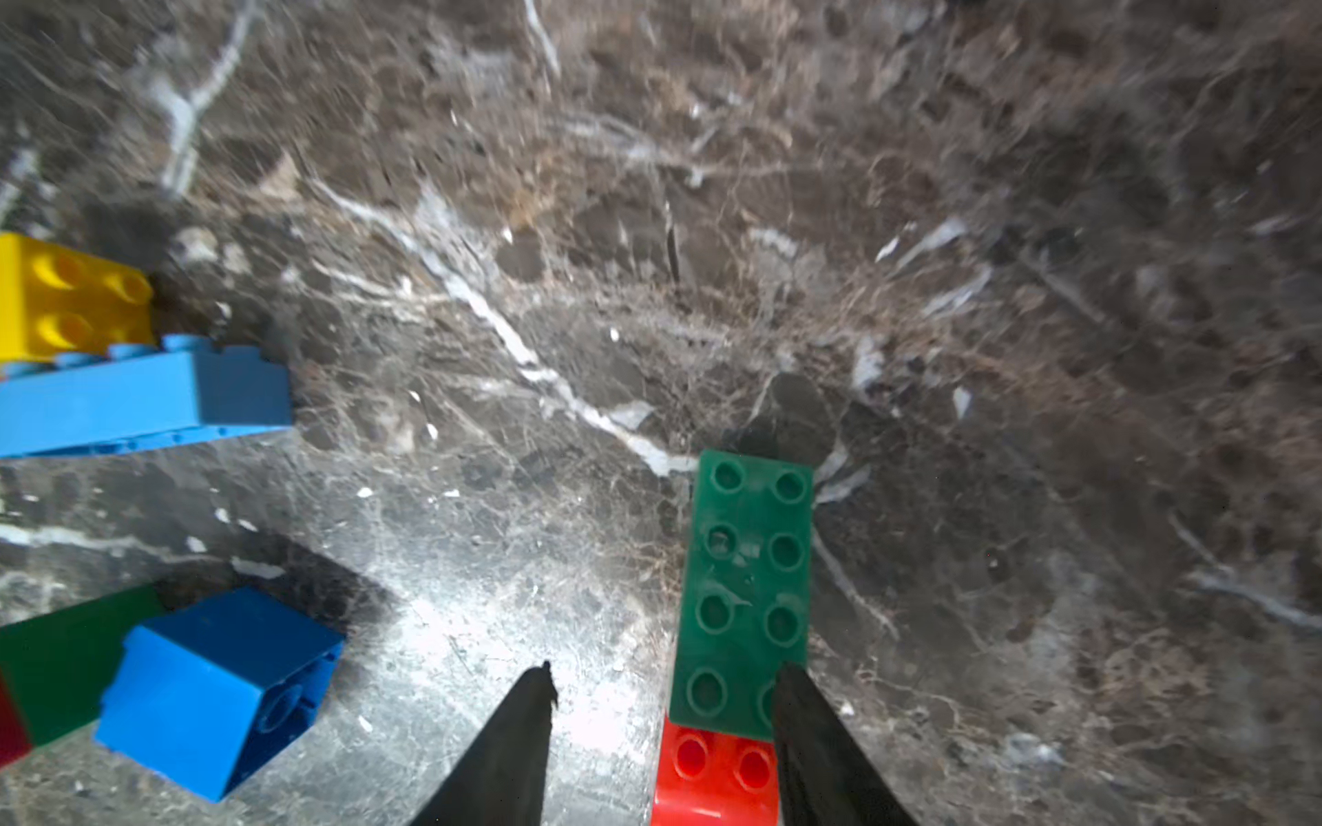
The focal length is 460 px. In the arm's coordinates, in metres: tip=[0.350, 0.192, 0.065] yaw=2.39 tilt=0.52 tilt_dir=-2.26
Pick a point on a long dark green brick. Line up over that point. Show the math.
Long dark green brick: pixel (748, 593)
Spot straight below the gripper: (663, 603)
Gap right in the picture: about 0.022 m
Gap up in the picture: about 0.013 m
Picture right, in the arm's axes = (cos(yaw), sin(yaw)) = (cos(2.39), sin(2.39)) = (-0.731, 0.683)
Picture up, in the arm's axes = (-sin(yaw), cos(yaw)) = (-0.683, -0.731)
Move = gap right * picture right + gap up * picture up = 0.022 * (-0.731, 0.683) + 0.013 * (-0.683, -0.731) = (-0.025, 0.006) m
New position = tip + move = (0.350, 0.192) + (-0.025, 0.006) = (0.325, 0.198) m
Length of the move = sqrt((-0.025)^2 + 0.006^2) = 0.026 m
Lined up before the move (within 0.02 m)? 0.026 >= 0.02, so no
